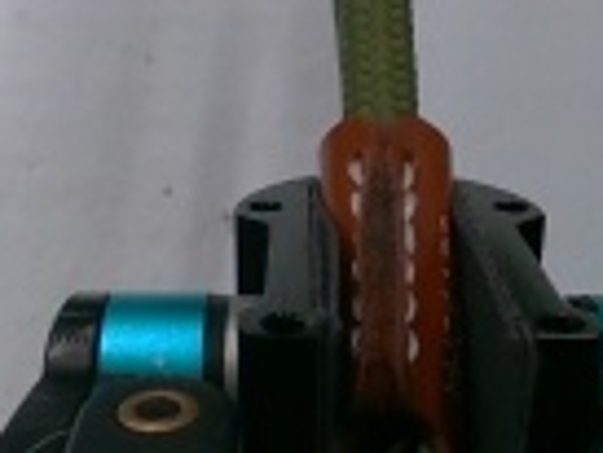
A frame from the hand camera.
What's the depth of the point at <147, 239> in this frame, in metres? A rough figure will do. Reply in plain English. That's 0.25 m.
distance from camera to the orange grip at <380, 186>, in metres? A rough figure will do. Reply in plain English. Roughly 0.10 m from the viewpoint.
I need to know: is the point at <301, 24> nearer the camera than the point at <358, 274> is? No.
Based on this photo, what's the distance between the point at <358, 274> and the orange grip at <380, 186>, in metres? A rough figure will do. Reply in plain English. The distance is about 0.01 m.
